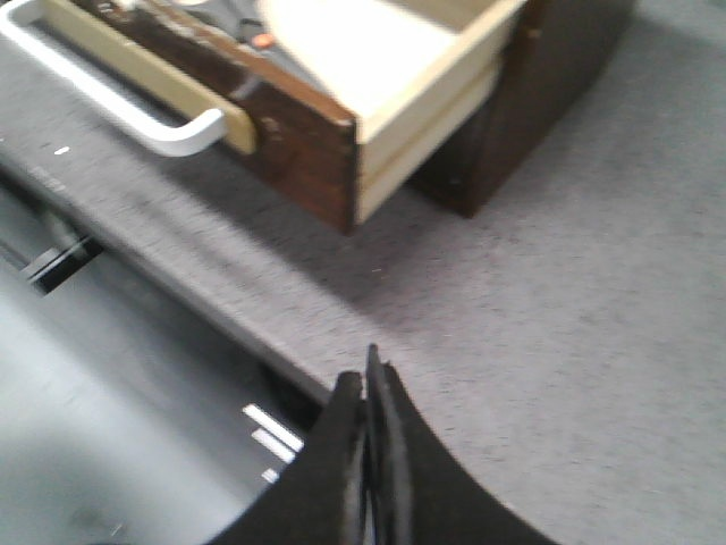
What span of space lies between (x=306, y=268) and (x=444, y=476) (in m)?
0.336

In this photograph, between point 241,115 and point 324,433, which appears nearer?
point 324,433

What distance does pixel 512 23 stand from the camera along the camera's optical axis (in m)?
0.309

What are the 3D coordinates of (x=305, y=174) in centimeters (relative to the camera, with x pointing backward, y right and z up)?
(-26.9, -2.6, 4.1)

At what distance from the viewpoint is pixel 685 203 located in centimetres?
46.0

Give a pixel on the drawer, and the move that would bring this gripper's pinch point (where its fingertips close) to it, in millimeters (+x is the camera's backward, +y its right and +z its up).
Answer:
(342, 81), offset (-228, -14, 141)

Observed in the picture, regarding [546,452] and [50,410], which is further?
[50,410]

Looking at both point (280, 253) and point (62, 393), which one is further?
point (62, 393)

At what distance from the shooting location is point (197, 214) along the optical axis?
1.414 ft

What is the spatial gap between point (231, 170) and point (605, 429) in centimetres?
33.0

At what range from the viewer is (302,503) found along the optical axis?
69 millimetres

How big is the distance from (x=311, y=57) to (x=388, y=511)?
0.328 m

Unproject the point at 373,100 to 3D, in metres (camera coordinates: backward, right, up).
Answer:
(-0.337, 0.009, 0.096)

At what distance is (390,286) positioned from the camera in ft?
1.311

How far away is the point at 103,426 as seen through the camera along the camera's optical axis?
116.0 cm

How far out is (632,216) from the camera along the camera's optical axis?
44.9 cm

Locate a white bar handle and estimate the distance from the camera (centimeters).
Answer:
(114,97), 27.6 centimeters

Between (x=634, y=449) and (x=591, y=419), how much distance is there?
2.8 cm

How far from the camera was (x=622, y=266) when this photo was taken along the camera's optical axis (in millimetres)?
420
